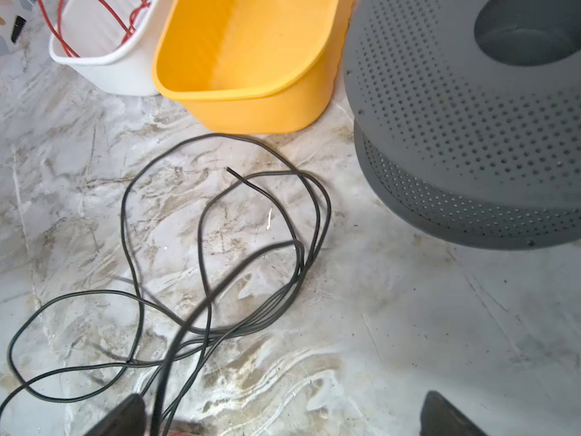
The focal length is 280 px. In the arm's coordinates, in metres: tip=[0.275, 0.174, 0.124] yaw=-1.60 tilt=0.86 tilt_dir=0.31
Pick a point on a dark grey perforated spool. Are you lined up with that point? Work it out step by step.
Dark grey perforated spool: pixel (557, 123)
Spot straight below the gripper: (338, 378)
Offset right in the picture ≈ 0.119 m
Offset up in the picture ≈ 0.108 m
Picture right, in the arm's axes = (cos(yaw), sin(yaw)) = (cos(-1.60), sin(-1.60)) = (-0.029, -1.000)
Picture up, in the arm's axes = (-sin(yaw), cos(yaw)) = (1.000, -0.029)
Move = offset right × picture right + offset up × picture up = 0.119 × (-0.029, -1.000) + 0.108 × (1.000, -0.029) = (0.105, -0.122) m
New position = tip + move = (0.275, 0.174) + (0.105, -0.122) = (0.380, 0.052) m
Distance to move = √(0.105² + (-0.122)²) = 0.161 m
Lined up (within 0.02 m)? 0.161 ≥ 0.02, so no
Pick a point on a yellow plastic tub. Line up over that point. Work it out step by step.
Yellow plastic tub: pixel (247, 58)
Spot straight below the gripper: (338, 378)
Offset right in the picture ≈ -0.075 m
Offset up in the picture ≈ 0.293 m
Picture right, in the arm's axes = (cos(yaw), sin(yaw)) = (cos(-1.60), sin(-1.60)) = (-0.029, -1.000)
Picture up, in the arm's axes = (-sin(yaw), cos(yaw)) = (1.000, -0.029)
Move = offset right × picture right + offset up × picture up = -0.075 × (-0.029, -1.000) + 0.293 × (1.000, -0.029) = (0.295, 0.067) m
New position = tip + move = (0.275, 0.174) + (0.295, 0.067) = (0.570, 0.241) m
Distance to move = √(0.295² + 0.067²) = 0.303 m
Already lined up (within 0.02 m)? 0.303 ≥ 0.02, so no
